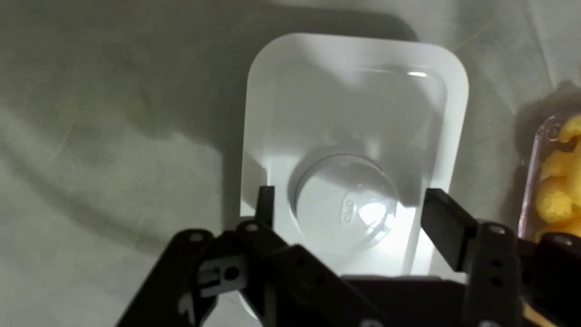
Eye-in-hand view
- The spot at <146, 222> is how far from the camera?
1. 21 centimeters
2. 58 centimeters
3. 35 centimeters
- 1
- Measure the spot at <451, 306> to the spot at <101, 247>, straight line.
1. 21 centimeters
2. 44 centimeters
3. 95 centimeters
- 1
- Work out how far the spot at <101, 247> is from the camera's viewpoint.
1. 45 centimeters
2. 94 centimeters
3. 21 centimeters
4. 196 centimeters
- 3
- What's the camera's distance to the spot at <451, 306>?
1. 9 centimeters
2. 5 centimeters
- 1
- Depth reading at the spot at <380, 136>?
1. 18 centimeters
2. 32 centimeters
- 1
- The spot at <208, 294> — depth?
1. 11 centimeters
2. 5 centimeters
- 1
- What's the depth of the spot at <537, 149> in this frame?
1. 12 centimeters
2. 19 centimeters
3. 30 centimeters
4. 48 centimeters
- 2
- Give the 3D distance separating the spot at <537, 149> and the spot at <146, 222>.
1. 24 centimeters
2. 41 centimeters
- 1
